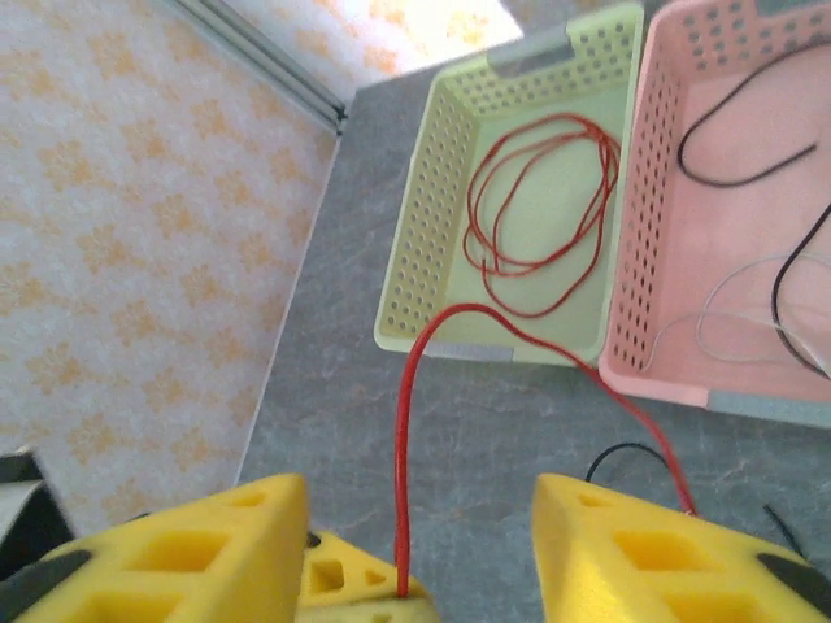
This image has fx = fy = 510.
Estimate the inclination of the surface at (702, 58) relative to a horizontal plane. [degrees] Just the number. 83
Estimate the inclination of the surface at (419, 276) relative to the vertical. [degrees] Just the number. 4
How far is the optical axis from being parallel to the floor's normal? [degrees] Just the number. 43
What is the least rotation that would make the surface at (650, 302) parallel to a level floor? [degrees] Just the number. 83
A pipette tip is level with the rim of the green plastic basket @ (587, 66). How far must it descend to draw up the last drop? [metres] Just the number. 0.081
